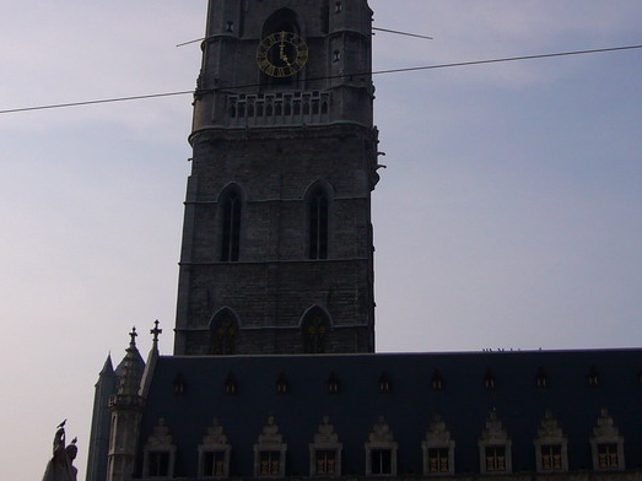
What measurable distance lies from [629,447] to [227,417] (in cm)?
1966

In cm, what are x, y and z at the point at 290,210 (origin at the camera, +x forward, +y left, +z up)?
(6366, 190, 192)

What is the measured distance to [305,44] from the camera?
6973cm

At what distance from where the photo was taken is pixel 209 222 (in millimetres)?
63879

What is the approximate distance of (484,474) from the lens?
47046 mm

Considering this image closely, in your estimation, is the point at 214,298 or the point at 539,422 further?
the point at 214,298

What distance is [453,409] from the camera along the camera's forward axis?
5075 cm

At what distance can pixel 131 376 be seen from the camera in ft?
169

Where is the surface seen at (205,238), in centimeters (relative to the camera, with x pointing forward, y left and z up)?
(6338, 712, 15)

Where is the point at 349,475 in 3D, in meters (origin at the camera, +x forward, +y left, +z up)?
(47.87, -1.35, -10.95)

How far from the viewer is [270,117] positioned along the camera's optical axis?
66342mm

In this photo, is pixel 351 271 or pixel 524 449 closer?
pixel 524 449

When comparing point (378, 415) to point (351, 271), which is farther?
point (351, 271)

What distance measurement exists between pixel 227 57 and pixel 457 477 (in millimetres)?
34686

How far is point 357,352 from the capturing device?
58026mm

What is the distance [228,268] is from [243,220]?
3349mm

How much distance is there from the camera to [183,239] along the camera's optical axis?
6341 centimetres

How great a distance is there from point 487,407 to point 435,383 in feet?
9.80

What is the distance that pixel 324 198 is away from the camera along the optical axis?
64.3 meters

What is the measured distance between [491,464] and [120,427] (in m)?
17.8

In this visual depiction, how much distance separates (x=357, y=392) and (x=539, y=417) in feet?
30.3
